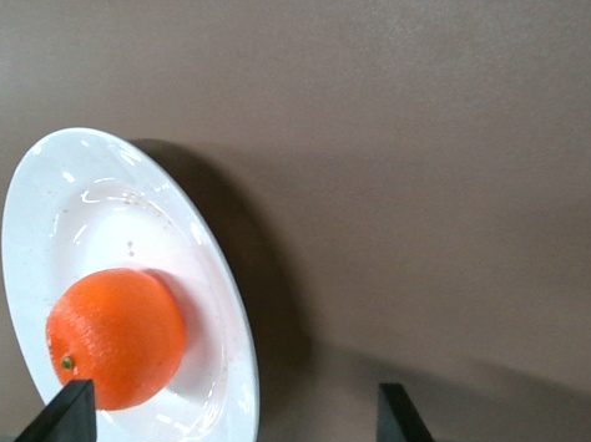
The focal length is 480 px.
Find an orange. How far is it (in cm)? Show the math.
Position in the image: (115, 331)
Endpoints: (97, 272), (135, 405)
Span in the image = √((135 − 97)² + (405 − 272)²) = 138 px
True span ≈ 7.1 cm
Distance from the camera = focal length × true span / span in the image = 480 × 7.1 / 138 = 24.7 cm
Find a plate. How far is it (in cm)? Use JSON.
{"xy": [90, 207], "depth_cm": 29.0}
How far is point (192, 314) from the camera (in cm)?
26.7
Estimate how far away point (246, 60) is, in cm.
21.8
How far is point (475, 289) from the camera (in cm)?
17.7
